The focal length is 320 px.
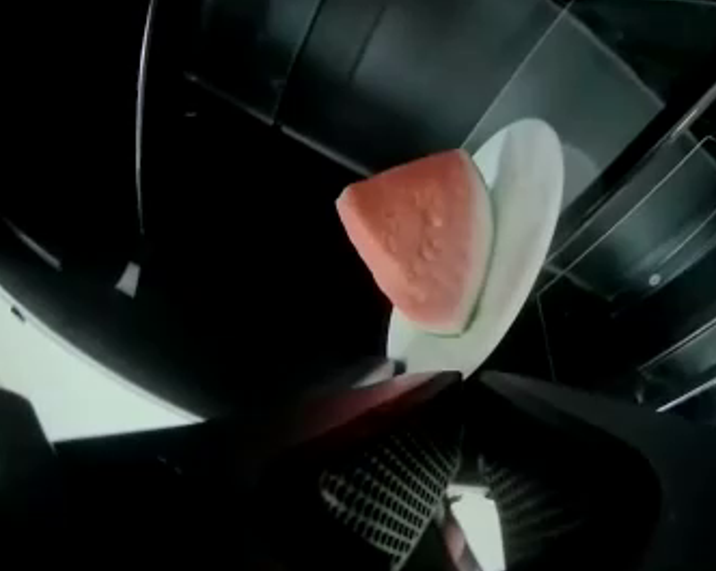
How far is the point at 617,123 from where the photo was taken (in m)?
0.259

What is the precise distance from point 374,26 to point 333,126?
5.05 inches

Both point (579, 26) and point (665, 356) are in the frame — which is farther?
point (665, 356)

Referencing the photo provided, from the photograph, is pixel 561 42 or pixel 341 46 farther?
pixel 341 46

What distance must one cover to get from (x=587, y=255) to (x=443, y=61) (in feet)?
1.131

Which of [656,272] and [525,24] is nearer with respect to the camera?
[525,24]

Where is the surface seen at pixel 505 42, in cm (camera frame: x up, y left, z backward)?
(24.5, -13.4, -24.4)

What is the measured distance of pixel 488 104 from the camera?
29.8 centimetres

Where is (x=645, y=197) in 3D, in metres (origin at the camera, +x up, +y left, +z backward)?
(0.105, -0.373, -0.304)

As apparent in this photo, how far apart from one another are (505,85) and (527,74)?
0.027 meters

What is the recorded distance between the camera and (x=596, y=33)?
0.643ft

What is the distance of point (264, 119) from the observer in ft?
1.297

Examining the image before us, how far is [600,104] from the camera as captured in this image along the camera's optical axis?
0.826ft

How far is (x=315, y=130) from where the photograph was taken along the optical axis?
388 millimetres

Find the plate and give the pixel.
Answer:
[520, 216]

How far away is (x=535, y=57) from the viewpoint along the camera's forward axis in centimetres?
24.3

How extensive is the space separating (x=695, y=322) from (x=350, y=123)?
1.833 feet

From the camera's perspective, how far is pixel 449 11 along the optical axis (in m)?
0.242
